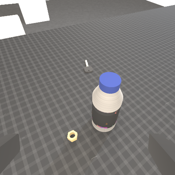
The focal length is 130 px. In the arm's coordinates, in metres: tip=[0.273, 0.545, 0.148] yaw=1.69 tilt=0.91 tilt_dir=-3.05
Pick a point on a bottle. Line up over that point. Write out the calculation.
Bottle: pixel (106, 102)
Spot straight below the gripper: (87, 171)
Gap right in the image ≈ 0.024 m
Gap up in the image ≈ 0.068 m
Image right, in the arm's axes = (cos(yaw), sin(yaw)) = (cos(1.69), sin(1.69)) = (-0.119, 0.993)
Image up, in the arm's axes = (-sin(yaw), cos(yaw)) = (-0.993, -0.119)
Move = gap right × image right + gap up × image up = 0.024 × (-0.119, 0.993) + 0.068 × (-0.993, -0.119) = (-0.070, 0.016) m
New position = tip + move = (0.273, 0.545) + (-0.070, 0.016) = (0.203, 0.561) m
Length of the move = √((-0.070)² + 0.016²) = 0.072 m
Lined up already (within 0.02 m)? 0.072 ≥ 0.02, so no
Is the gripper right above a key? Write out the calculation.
Key: pixel (88, 68)
Spot straight below the gripper: (87, 171)
Gap right in the image ≈ -0.014 m
Gap up in the image ≈ 0.246 m
Image right, in the arm's axes = (cos(yaw), sin(yaw)) = (cos(1.69), sin(1.69)) = (-0.119, 0.993)
Image up, in the arm's axes = (-sin(yaw), cos(yaw)) = (-0.993, -0.119)
Move = gap right × image right + gap up × image up = -0.014 × (-0.119, 0.993) + 0.246 × (-0.993, -0.119) = (-0.243, -0.043) m
New position = tip + move = (0.273, 0.545) + (-0.243, -0.043) = (0.030, 0.502) m
Length of the move = √((-0.243)² + (-0.043)²) = 0.247 m
Lined up (within 0.02 m)? 0.247 ≥ 0.02, so no
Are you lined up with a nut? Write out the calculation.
Nut: pixel (70, 134)
Spot straight below the gripper: (87, 171)
Gap right in the image ≈ -0.034 m
Gap up in the image ≈ 0.056 m
Image right, in the arm's axes = (cos(yaw), sin(yaw)) = (cos(1.69), sin(1.69)) = (-0.119, 0.993)
Image up, in the arm's axes = (-sin(yaw), cos(yaw)) = (-0.993, -0.119)
Move = gap right × image right + gap up × image up = -0.034 × (-0.119, 0.993) + 0.056 × (-0.993, -0.119) = (-0.052, -0.040) m
New position = tip + move = (0.273, 0.545) + (-0.052, -0.040) = (0.221, 0.505) m
Length of the move = √((-0.052)² + (-0.040)²) = 0.066 m
Lined up (within 0.02 m)? 0.066 ≥ 0.02, so no
